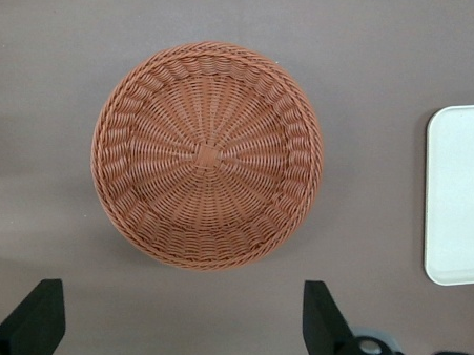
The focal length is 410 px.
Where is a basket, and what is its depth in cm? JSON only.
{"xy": [206, 155], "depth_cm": 55.6}
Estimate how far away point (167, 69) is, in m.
0.51
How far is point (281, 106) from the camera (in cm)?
53.5
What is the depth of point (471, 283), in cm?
61.1
